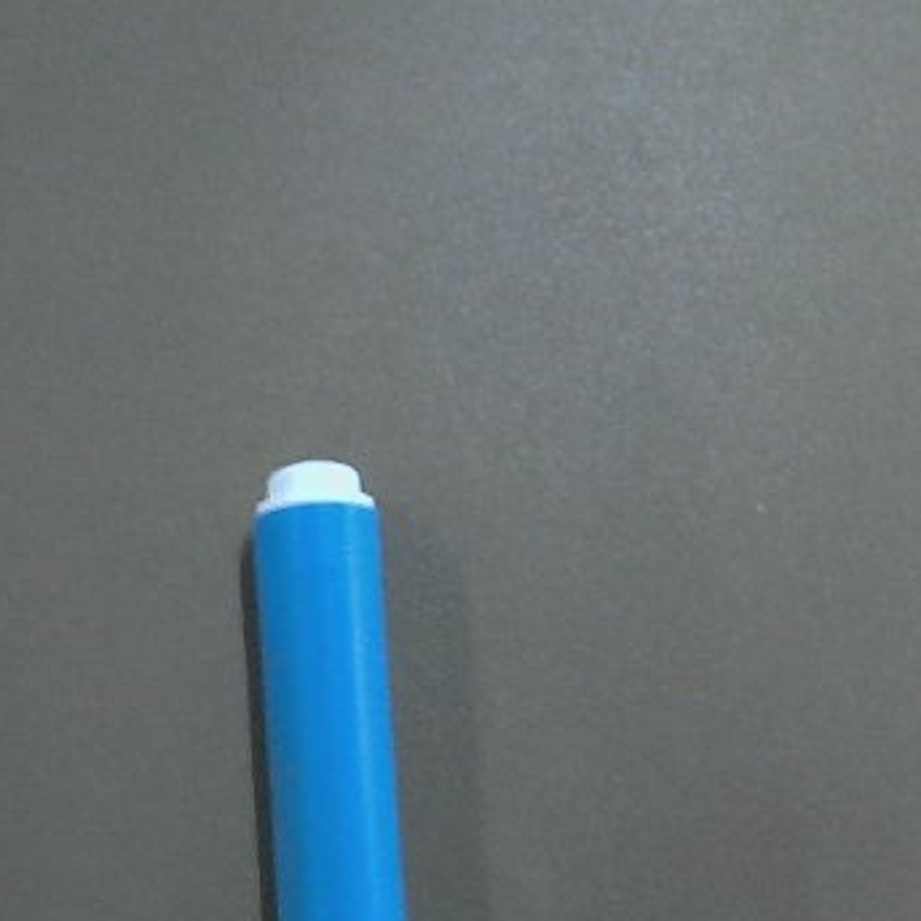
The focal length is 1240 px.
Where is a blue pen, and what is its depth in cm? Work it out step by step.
Position in the image: (319, 539)
Endpoints: (278, 857), (398, 849)
Apparent size = sqrt((398 - 278)^2 + (857 - 849)^2) = 120 px
Physical size ≈ 1.4 cm
Depth = focal length * physical size / apparent size = 1240 * 1.4 / 120 = 14.5 cm
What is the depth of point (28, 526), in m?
0.165
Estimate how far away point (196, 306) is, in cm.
16.8
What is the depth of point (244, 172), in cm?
17.0
